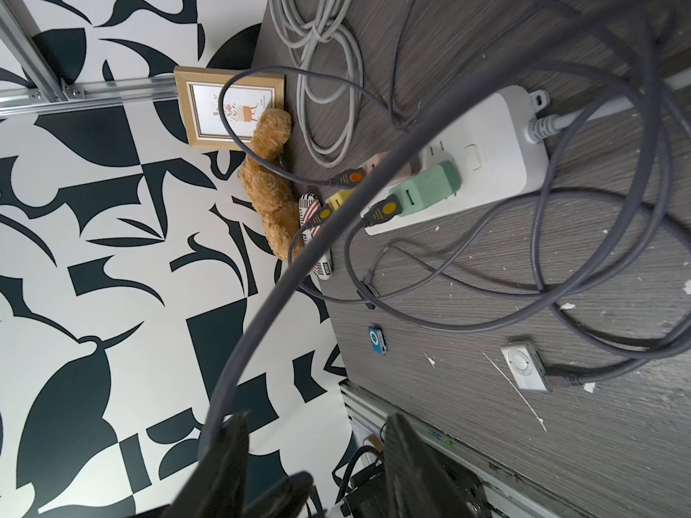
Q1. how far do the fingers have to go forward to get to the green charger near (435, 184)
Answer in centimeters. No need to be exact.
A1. That'd be 19 cm.

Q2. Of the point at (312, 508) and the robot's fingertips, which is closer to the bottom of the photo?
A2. The point at (312, 508) is closer to the bottom edge than the robot's fingertips.

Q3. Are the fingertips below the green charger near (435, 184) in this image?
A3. Yes.

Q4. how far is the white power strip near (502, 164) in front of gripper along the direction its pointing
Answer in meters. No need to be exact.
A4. I'd say 0.18 m.

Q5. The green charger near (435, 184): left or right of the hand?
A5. Pretty sure it's right.

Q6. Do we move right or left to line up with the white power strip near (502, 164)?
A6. Right for the white power strip near (502, 164).

